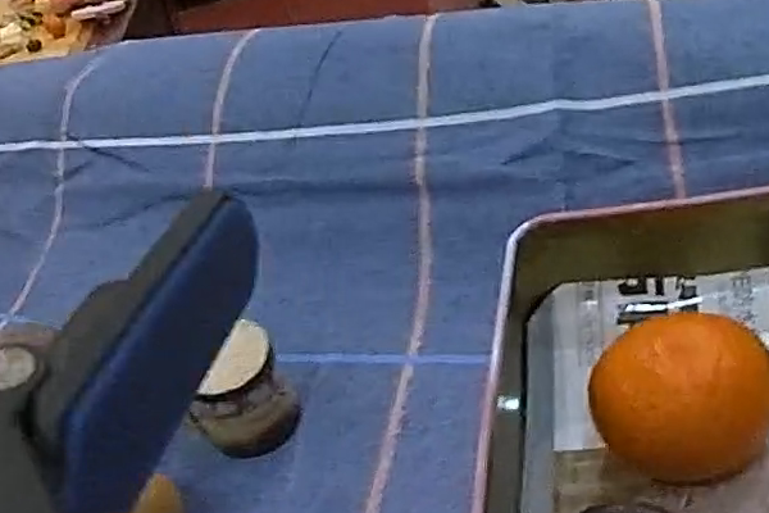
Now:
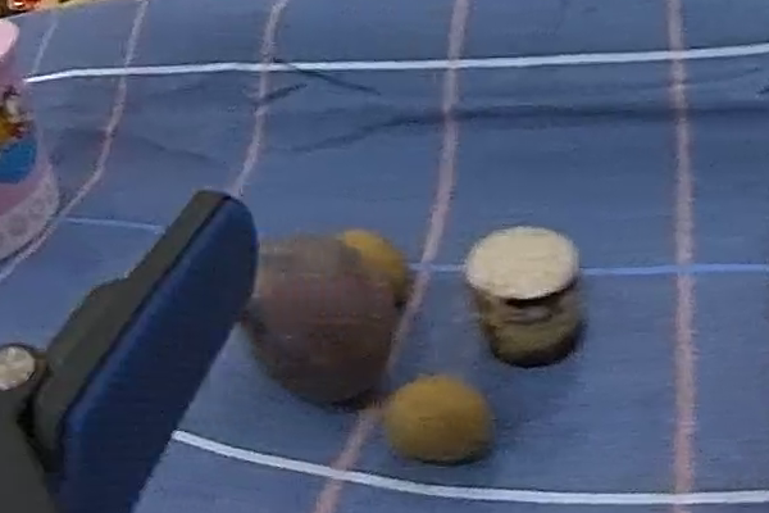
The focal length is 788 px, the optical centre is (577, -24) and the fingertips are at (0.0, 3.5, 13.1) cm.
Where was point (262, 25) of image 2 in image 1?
[61, 102]
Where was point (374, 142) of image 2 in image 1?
[149, 220]
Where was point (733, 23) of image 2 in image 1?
[483, 85]
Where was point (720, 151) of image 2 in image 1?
[466, 228]
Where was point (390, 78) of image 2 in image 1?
[161, 155]
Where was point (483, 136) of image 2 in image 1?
[243, 214]
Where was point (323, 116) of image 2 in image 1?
[109, 193]
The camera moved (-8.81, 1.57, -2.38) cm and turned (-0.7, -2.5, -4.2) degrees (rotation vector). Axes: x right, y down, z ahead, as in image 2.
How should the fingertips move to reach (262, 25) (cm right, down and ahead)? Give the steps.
Same point in image 1: (61, 102)
Lens distortion: too large to triangulate
Depth by eye ≈ 34.8 cm
Right of the camera ≈ -14.8 cm
Down from the camera ≈ 2.3 cm
From the fingertips = (right, down, depth) - fingertips = (-14.8, 2.3, 34.8) - (0.0, 3.5, 13.1) = (-14.8, -1.2, 21.7) cm
If I closed now, would that point be between the fingertips? no
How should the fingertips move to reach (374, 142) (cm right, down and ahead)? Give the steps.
Same point in image 1: (149, 220)
Lens distortion: too large to triangulate
Depth by eye ≈ 31.1 cm
Right of the camera ≈ -8.3 cm
Down from the camera ≈ 6.9 cm
From the fingertips = (right, down, depth) - fingertips = (-8.3, 6.9, 31.1) - (0.0, 3.5, 13.1) = (-8.3, 3.4, 18.0) cm
If I closed now, would that point be between the fingertips? no
